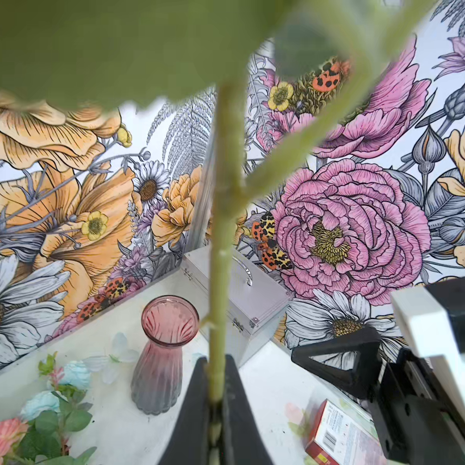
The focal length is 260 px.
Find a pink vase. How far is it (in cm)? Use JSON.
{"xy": [169, 320], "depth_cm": 45.6}
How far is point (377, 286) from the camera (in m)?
0.595
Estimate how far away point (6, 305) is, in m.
0.481
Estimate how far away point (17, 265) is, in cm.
46.4
